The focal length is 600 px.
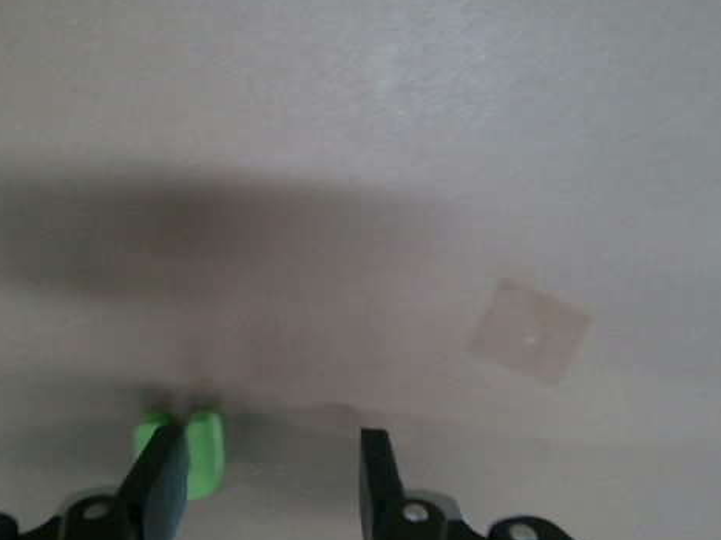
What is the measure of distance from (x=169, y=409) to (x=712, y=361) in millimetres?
162

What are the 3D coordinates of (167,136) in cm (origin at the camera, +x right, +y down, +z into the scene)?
(-5.2, -3.6, 15.7)

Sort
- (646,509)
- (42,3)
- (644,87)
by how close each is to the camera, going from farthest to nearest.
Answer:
(646,509)
(644,87)
(42,3)

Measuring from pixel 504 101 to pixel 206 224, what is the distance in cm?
8.9

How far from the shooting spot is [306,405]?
0.177m

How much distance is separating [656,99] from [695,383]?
8.5 cm

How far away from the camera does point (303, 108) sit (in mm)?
159

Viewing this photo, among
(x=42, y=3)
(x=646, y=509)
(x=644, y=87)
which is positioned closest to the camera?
(x=42, y=3)

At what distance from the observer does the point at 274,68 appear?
0.156 meters

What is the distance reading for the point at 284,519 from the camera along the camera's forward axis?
0.603ft

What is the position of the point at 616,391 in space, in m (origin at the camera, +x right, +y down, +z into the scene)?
(0.076, 0.036, 0.185)

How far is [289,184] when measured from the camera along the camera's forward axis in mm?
163

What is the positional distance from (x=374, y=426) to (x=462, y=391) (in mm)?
28

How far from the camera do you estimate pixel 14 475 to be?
0.172 m

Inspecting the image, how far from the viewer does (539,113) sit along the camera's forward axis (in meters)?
0.166

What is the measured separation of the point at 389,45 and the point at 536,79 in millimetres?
41

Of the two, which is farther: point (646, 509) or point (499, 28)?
point (646, 509)

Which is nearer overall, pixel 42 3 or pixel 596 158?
pixel 42 3

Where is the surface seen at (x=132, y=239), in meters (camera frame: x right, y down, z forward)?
(-0.064, -0.008, 0.162)

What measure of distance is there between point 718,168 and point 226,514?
17.5 centimetres

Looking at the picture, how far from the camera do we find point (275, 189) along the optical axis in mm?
163

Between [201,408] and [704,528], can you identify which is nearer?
[201,408]

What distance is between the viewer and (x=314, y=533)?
0.609ft
